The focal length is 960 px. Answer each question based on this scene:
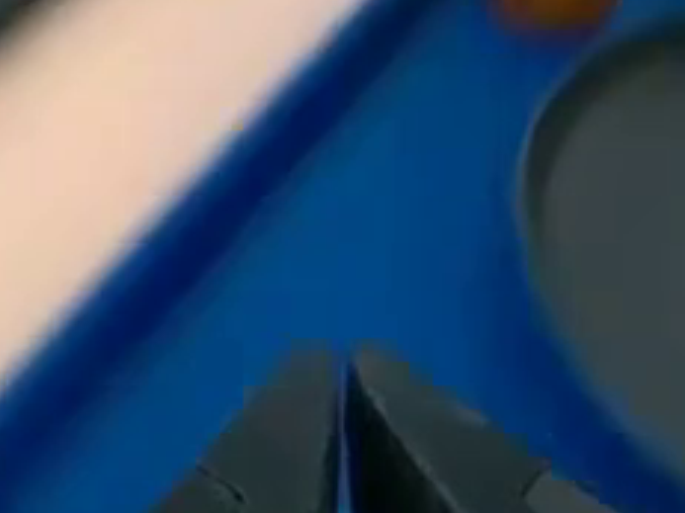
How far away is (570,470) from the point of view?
33.8 centimetres

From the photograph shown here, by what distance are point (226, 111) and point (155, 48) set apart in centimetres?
5.4

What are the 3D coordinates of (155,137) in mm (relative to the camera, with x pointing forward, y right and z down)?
(418, -83, -53)

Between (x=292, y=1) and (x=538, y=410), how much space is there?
0.782ft

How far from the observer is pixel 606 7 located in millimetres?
457

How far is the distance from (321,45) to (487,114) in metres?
0.080

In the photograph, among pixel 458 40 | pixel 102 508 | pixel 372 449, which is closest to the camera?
pixel 372 449

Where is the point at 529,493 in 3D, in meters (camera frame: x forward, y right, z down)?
(0.071, 0.013, 0.017)

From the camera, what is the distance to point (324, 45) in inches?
16.96

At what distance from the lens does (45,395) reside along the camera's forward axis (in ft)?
1.112

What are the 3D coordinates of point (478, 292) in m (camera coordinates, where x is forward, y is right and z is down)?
(0.378, 0.051, 0.013)

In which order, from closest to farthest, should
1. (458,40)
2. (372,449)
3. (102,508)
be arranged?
(372,449) < (102,508) < (458,40)

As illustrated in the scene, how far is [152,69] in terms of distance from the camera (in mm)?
442

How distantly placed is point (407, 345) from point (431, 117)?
117 mm

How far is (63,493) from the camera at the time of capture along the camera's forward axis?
327 mm

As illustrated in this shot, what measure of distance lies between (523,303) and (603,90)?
106mm

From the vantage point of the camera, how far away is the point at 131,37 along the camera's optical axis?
0.455 m

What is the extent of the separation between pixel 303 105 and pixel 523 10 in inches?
4.80

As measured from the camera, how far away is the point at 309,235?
1.283ft

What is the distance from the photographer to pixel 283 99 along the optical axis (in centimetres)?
41.4

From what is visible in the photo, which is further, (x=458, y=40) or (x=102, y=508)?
(x=458, y=40)

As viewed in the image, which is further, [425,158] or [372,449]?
[425,158]
